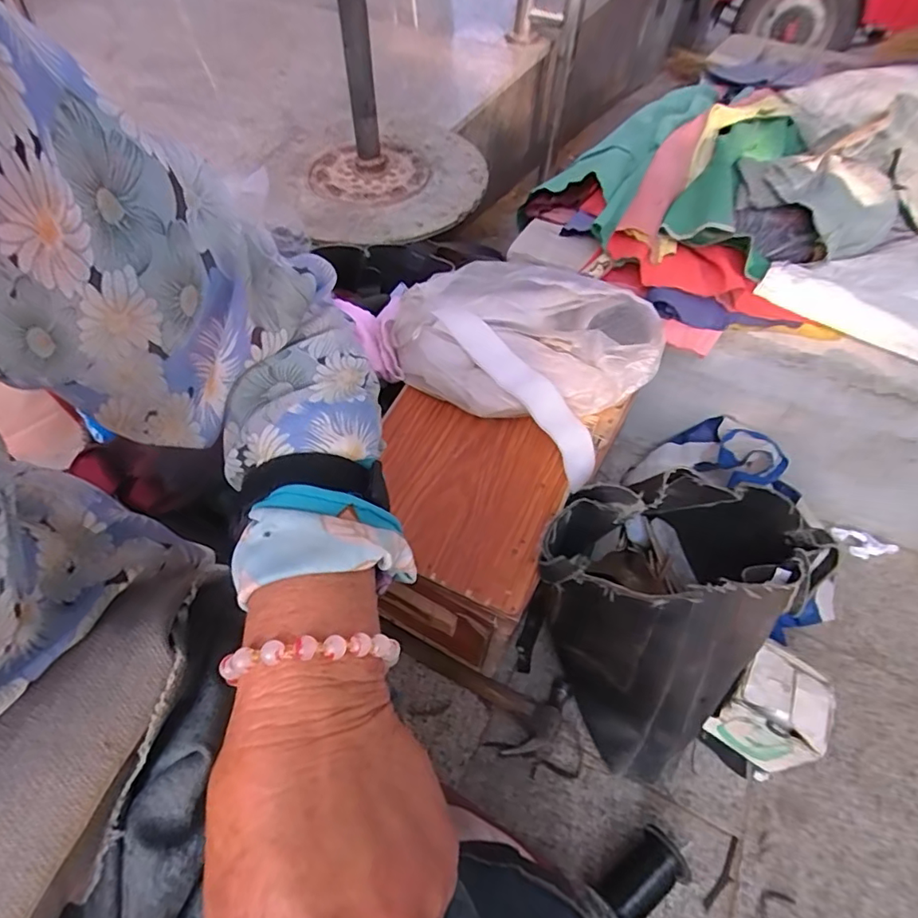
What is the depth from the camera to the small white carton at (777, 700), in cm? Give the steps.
Edges: (816, 670), (747, 763)
True size across the view ~ 13.8 cm
Size in pixels = sqrt((816 - 747)**2 + (763 - 670)**2) = 116 px
Focal length ~ 530 px
Depth = focal length * true size / size in pixels = 530 * 13.8 / 116 = 63.1 cm
